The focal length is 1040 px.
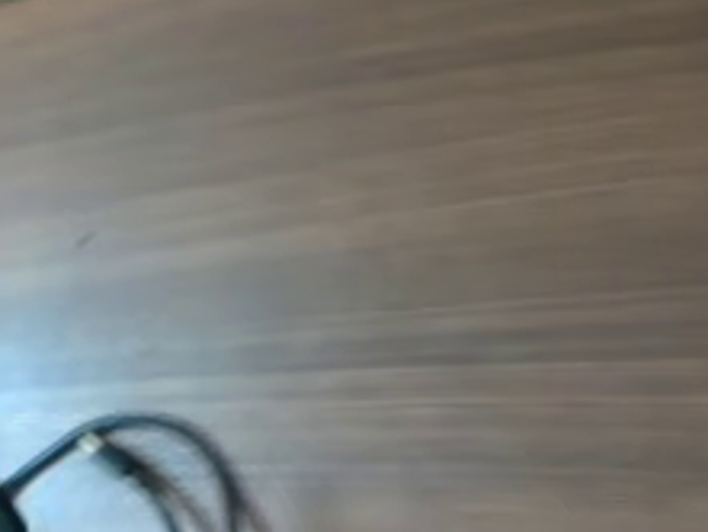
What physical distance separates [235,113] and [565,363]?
193 mm

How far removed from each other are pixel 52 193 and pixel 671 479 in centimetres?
31.6

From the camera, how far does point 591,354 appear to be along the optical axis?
1.384 feet

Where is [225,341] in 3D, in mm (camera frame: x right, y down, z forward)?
(-59, 34, 474)

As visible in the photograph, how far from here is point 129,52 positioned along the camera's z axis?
21.20 inches

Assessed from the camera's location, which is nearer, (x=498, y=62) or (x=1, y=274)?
(x=498, y=62)

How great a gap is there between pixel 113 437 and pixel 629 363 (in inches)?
8.81

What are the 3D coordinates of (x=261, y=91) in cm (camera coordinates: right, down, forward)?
(-4.6, -8.4, 50.3)

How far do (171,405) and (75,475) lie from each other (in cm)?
6.0

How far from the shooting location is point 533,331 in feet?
1.42

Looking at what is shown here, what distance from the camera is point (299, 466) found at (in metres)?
0.45

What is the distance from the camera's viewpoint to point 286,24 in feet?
1.67

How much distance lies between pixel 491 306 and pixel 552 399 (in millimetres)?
43

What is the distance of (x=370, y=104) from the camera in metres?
0.48

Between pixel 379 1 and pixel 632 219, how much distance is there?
153 mm

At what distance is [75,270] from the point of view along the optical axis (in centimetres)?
51.2

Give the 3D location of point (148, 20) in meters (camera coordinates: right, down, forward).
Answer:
(-0.108, -0.130, 0.540)

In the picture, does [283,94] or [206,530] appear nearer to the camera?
[206,530]

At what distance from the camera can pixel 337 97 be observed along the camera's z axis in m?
0.49

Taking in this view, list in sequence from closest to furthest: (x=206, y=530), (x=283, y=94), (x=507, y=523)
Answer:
1. (x=507, y=523)
2. (x=206, y=530)
3. (x=283, y=94)

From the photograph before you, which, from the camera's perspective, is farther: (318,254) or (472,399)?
(318,254)

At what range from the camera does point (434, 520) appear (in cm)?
42.3

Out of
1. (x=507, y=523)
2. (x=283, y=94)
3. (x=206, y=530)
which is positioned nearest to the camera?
(x=507, y=523)
